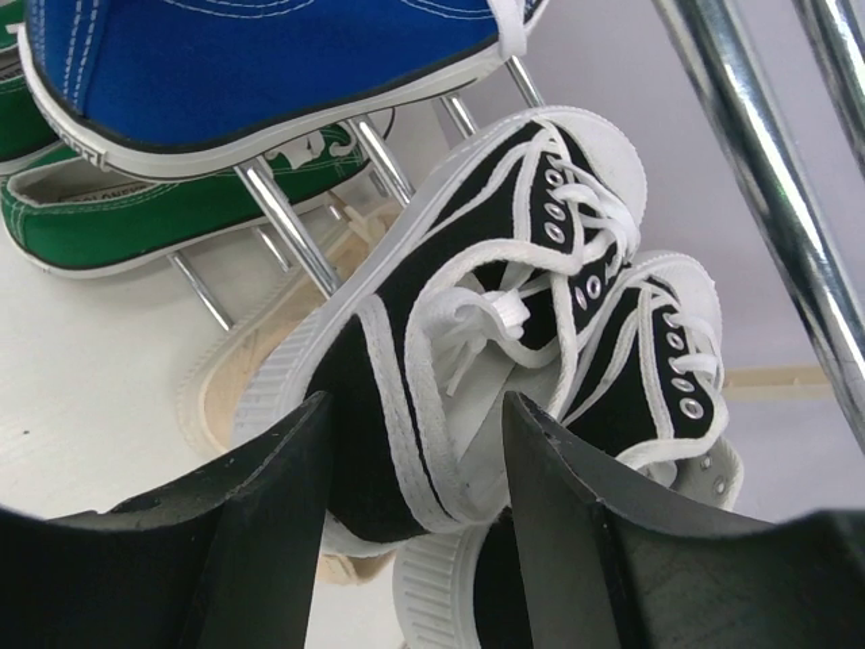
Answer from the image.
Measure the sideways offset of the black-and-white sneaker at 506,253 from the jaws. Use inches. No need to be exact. 1in right.
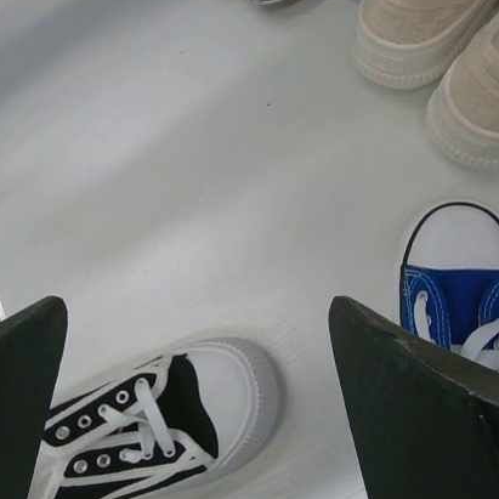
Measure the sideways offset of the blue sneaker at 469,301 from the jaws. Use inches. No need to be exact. 7in right.
